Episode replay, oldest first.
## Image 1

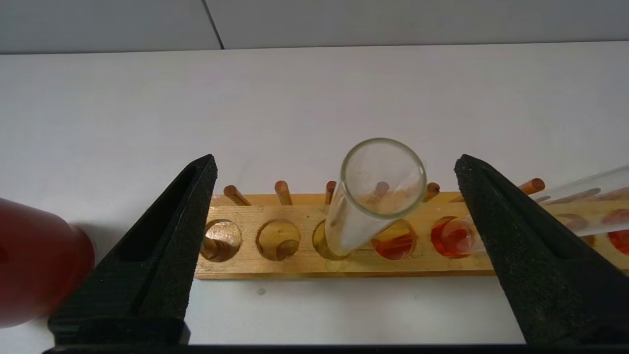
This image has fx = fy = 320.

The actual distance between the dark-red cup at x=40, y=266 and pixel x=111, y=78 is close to 19.8 cm.
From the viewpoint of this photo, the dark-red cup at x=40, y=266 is 19.5 cm away.
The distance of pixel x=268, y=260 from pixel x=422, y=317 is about 13.8 cm.
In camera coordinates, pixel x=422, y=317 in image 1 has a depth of 23.0 cm.
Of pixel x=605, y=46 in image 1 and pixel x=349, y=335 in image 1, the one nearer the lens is pixel x=349, y=335 in image 1.
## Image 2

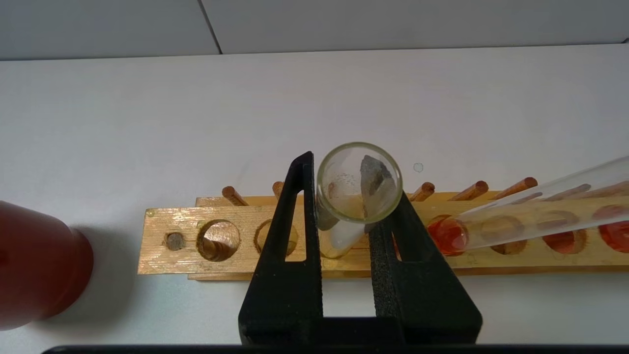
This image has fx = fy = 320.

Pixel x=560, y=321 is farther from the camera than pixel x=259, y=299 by 15.4 cm.
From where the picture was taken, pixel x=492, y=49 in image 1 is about 31.3 cm away.
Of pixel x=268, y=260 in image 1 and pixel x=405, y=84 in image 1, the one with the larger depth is pixel x=405, y=84 in image 1.
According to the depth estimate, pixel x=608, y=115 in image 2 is 28.9 cm from the camera.
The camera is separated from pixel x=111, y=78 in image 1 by 31.6 cm.
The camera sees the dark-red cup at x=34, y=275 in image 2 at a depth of 19.2 cm.
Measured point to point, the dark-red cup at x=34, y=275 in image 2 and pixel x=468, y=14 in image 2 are 38.6 cm apart.
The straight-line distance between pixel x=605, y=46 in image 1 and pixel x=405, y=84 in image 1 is 20.3 cm.
